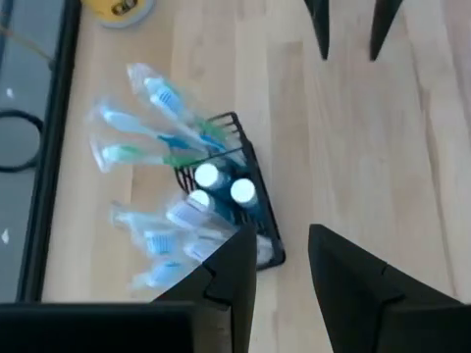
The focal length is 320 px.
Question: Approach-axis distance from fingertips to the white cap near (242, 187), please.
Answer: 0.176m along the approach axis.

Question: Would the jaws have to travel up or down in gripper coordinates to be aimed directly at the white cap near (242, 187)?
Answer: Move the gripper down.

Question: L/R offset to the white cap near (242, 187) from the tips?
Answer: Approximately 0.018m left.

